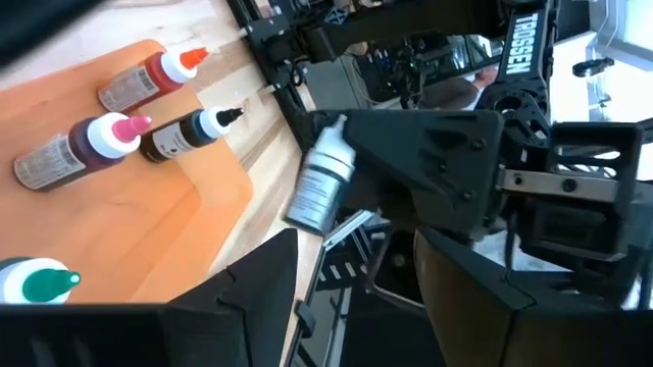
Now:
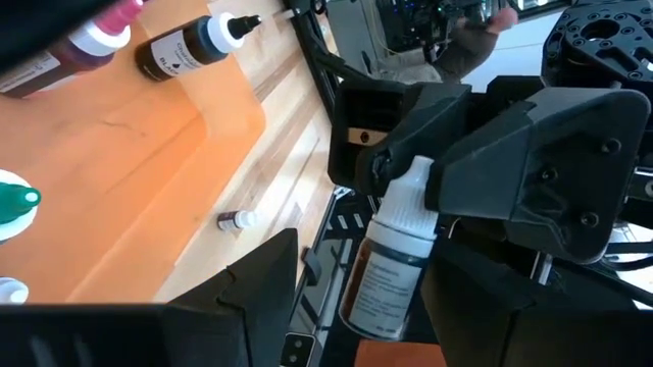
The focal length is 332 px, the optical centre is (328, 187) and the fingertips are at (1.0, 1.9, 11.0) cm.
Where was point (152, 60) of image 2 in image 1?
[154, 147]
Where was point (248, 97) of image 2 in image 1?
[236, 168]
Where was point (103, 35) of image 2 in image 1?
[119, 143]
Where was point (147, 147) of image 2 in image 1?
[150, 219]
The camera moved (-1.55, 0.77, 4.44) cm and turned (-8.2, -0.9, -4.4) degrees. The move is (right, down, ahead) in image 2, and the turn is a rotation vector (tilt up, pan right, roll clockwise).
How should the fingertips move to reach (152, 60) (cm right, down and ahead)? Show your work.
In image 1: (154, 147)
Lens distortion: small
Without the rotation = (154, 147) rotated by (8.2, 0.9, 4.4) degrees = (161, 85)
Shift in y = 85 - 60 = 25 px
Pixels from centre = 85 - 187 = -102 px
Depth = (focal length * move down - pixels from centre * move ahead) / shift = (332 * 0.77 - (-102) * 4.44) / 25 = (255.64 - (-452.88)) / 25 = 708.52 / 25 = 28.3 cm
Right of the camera ~ -15.2 cm
Down from the camera ~ -11.0 cm
From the fingertips = (right, down, depth) - fingertips = (-15.2, -11.0, 28.3) - (1.0, 1.9, 11.0) = (-16.2, -12.9, 17.3) cm
If I closed now, would that point be between the fingertips? no
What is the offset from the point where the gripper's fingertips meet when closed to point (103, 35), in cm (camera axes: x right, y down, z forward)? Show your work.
In image 1: (119, 143)
Lens distortion: small
Without the rotation = (119, 143) rotated by (8.2, 0.9, 4.4) degrees = (125, 78)
Shift in y = 78 - 35 = 43 px
Pixels from centre = 78 - 187 = -109 px
Depth = (focal length * move down - pixels from centre * move ahead) / shift = (332 * 0.77 - (-109) * 4.44) / 43 = (255.64 - (-483.96)) / 43 = 739.6 / 43 = 17.2 cm
Right of the camera ~ -11.8 cm
Down from the camera ~ -8.0 cm
From the fingertips = (right, down, depth) - fingertips = (-11.8, -8.0, 17.2) - (1.0, 1.9, 11.0) = (-12.8, -9.9, 6.2) cm
If I closed now, would that point be between the fingertips? no
